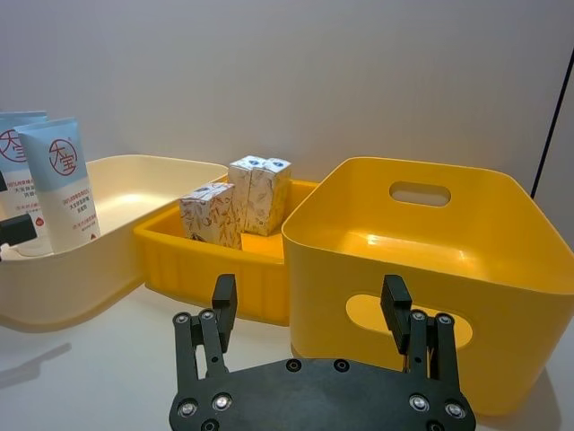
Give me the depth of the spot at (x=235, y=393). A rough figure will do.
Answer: 11 cm
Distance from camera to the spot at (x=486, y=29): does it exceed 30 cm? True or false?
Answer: true
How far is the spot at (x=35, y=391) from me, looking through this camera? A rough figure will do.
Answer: 27 cm
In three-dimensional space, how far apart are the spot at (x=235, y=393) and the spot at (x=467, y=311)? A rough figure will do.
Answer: 16 cm
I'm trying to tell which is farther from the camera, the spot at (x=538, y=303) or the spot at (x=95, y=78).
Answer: the spot at (x=95, y=78)
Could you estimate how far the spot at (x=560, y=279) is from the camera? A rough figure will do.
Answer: 25 cm
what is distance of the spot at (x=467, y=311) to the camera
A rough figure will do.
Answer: 21 cm
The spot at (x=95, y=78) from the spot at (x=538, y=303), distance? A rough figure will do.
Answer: 71 cm
